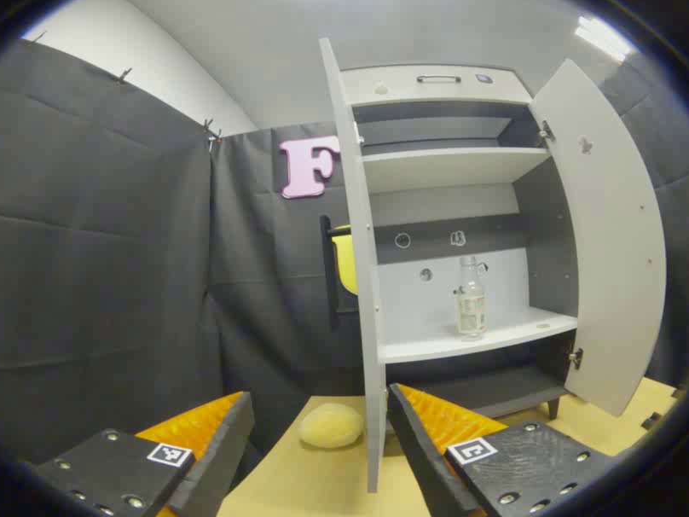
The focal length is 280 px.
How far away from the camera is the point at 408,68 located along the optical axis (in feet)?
1.735

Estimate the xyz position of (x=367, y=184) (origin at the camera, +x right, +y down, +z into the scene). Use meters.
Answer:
(0.065, -0.229, 0.722)

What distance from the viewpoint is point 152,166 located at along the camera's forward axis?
0.691m

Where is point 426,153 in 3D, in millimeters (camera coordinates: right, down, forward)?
(186, -258, 542)

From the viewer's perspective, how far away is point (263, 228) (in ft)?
3.252

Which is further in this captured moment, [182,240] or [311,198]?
[311,198]

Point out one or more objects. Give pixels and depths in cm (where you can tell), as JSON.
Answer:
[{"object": "table", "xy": [318, 498]}, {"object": "bottle", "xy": [471, 300], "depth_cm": 54.3}, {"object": "cabinet", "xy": [447, 224], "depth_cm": 77.6}, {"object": "pale round coaster", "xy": [331, 425], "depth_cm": 57.8}]

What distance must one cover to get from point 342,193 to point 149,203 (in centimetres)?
69.2

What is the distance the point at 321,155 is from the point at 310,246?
43.4 centimetres

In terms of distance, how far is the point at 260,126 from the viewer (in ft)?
8.372

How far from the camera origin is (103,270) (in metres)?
0.491

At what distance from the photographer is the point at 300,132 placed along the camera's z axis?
107.6cm

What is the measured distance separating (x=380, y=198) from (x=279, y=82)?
2038 mm

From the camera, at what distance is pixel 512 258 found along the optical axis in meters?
0.743

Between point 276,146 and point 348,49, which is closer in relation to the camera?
point 276,146

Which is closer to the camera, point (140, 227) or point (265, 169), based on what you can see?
point (140, 227)

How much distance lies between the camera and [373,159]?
0.557 meters

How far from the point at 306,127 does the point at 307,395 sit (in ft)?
4.182
